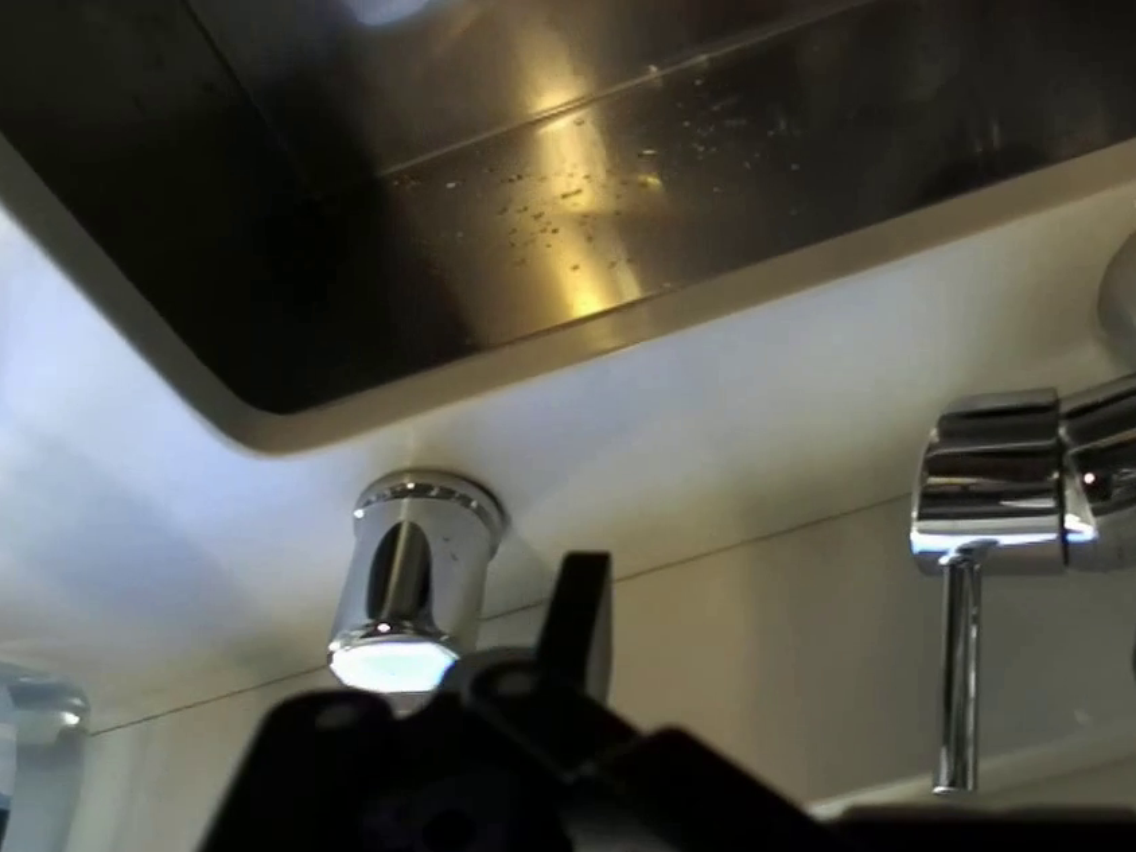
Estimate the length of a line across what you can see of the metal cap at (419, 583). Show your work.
True span ~ 4.0 cm
Edges: (349, 566), (482, 599)
Span in the image = sqrt((482 - 349)**2 + (599 - 566)**2) = 137 px
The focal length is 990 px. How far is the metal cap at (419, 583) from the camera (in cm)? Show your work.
Depth = focal length * true span / span in the image = 990 * 4.0 / 137 = 28.9 cm
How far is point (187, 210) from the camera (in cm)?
31.4
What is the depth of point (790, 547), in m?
0.34
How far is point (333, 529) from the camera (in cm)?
32.1
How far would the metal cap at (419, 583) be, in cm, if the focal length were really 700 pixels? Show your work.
Depth = focal length * true span / span in the image = 700 * 4.0 / 137 = 20.4 cm
